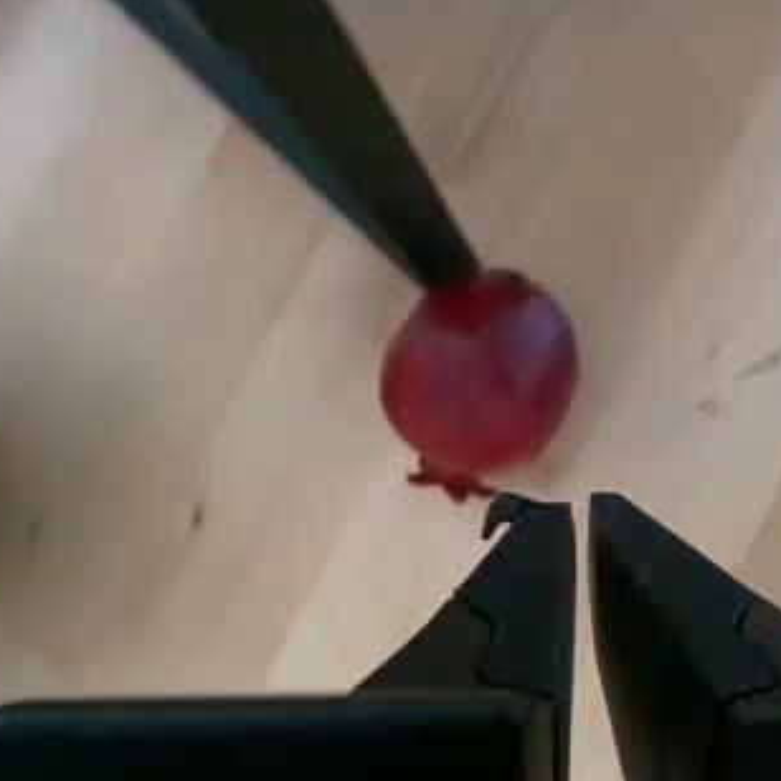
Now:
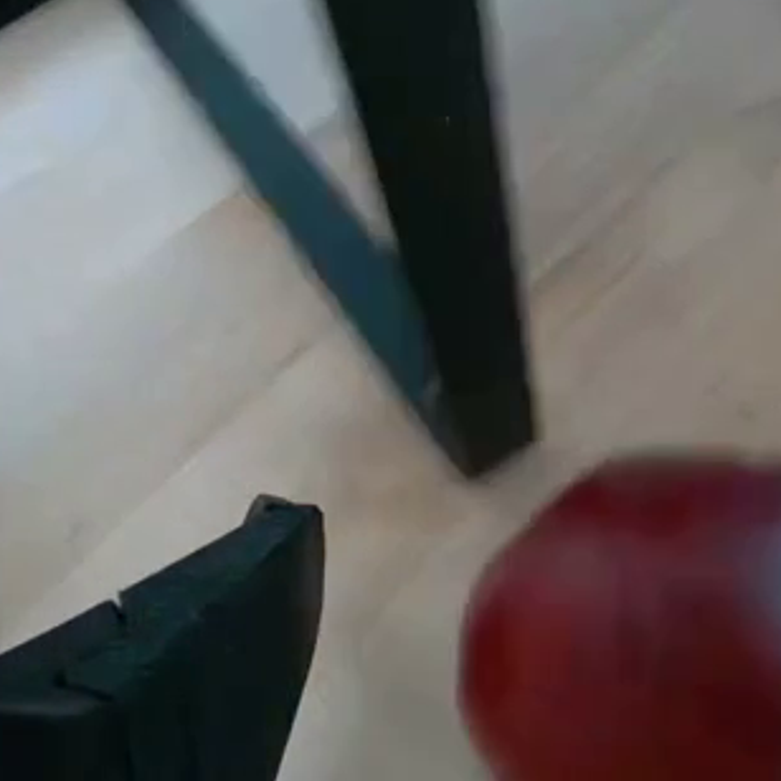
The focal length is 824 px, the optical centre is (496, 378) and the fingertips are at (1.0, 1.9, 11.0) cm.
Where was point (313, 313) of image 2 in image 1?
[316, 209]
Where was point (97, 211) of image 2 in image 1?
[130, 163]
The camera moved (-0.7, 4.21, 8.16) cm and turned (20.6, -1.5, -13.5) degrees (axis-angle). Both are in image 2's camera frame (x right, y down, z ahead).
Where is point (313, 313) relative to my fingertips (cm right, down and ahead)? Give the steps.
Same point in image 1: (316, 209)
Lens distortion: small
Without the rotation = (316, 209) rotated by (-20.6, 1.5, 13.5) degrees = (350, 472)
Parallax in y = 472 - 313 = 159 px
Pixels from centre = 472 - 378 = 94 px
Depth = (focal length * move down - pixels from centre * move ahead) / parallax = (824 * 4.21 - 94 * 8.16) / 159 = (3469.04 - 767.04) / 159 = 2702 / 159 = 17.0 cm
Right of the camera = (x - centre x) * depth / focal length = (313 - 496) * 17.0 / 824 = -3.8 cm
Down from the camera = (y - centre y) * depth / focal length = (313 - 378) * 17.0 / 824 = -1.3 cm
From the fingertips = (right, down, depth) - fingertips = (-3.8, -1.3, 17.0) - (1.0, 1.9, 11.0) = (-4.8, -3.2, 6.0) cm
Is that point where the fingertips would close? no
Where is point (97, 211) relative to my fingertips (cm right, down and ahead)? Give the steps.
Same point in image 1: (130, 163)
Lens distortion: small
Without the rotation = (130, 163) rotated by (-20.6, 1.5, 13.5) degrees = (194, 390)
Parallax in y = 390 - 211 = 179 px
Pixels from centre = 390 - 378 = 12 px
Depth = (focal length * move down - pixels from centre * move ahead) / parallax = (824 * 4.21 - 12 * 8.16) / 179 = (3469.04 - 97.92) / 179 = 3371.12 / 179 = 18.8 cm
Right of the camera = (x - centre x) * depth / focal length = (97 - 496) * 18.8 / 824 = -9.1 cm
Down from the camera = (y - centre y) * depth / focal length = (211 - 378) * 18.8 / 824 = -3.8 cm
From the fingertips = (right, down, depth) - fingertips = (-9.1, -3.8, 18.8) - (1.0, 1.9, 11.0) = (-10.1, -5.7, 7.8) cm
Is that point where the fingertips would close? no
